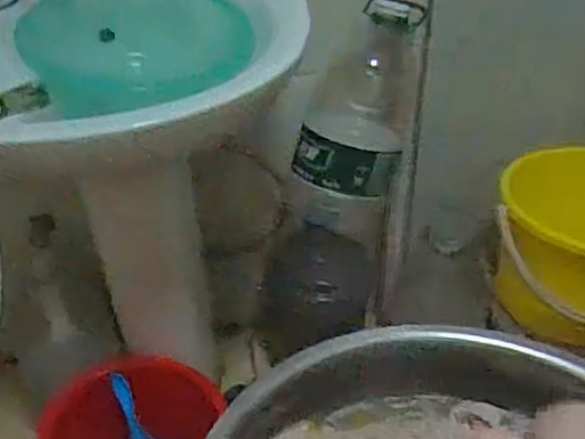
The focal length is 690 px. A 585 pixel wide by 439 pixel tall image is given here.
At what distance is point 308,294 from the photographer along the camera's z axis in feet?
4.530

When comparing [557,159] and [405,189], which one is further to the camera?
[405,189]

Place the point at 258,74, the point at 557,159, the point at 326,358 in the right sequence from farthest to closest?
1. the point at 557,159
2. the point at 258,74
3. the point at 326,358

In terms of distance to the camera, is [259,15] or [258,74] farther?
[259,15]

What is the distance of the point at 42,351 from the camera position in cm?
124.5

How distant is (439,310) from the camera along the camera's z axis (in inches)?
56.03

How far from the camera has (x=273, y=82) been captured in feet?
2.738

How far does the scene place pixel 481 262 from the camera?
1419 mm

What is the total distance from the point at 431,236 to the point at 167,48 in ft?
2.306

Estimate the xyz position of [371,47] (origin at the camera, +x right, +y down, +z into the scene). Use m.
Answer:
(0.118, -0.271, 1.177)

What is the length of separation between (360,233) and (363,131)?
20.5cm

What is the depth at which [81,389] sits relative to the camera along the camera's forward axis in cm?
111.4

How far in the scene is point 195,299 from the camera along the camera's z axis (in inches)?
51.43

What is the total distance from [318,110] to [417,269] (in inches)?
15.26

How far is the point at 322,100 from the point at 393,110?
0.127 m

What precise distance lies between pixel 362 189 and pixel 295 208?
19.1 centimetres

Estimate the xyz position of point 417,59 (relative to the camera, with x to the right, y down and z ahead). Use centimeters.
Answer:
(19.6, -25.5, 120.8)

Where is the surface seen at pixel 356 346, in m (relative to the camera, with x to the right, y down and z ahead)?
(0.064, 0.133, 0.722)

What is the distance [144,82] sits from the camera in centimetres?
88.9

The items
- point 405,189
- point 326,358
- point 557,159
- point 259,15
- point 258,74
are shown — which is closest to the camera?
point 326,358

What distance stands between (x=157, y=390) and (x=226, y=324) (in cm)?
23.3

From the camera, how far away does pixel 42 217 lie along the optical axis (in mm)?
1169
